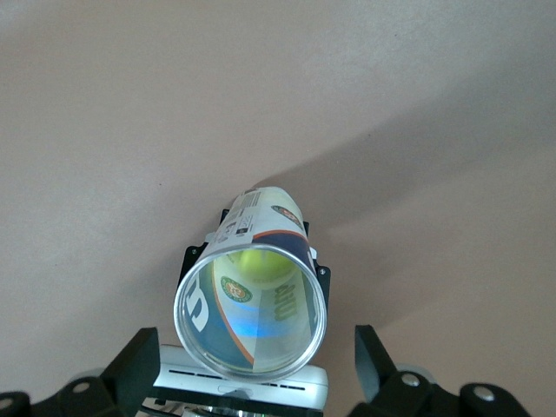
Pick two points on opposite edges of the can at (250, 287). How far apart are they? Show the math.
Real size ≈ 7.1 cm
Edge pixels: (174, 309), (315, 270)
Size in the image = √((315 − 174)² + (309 − 270)²) = 146 px
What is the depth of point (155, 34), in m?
0.326
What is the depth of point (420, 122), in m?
0.341
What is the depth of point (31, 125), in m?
0.348
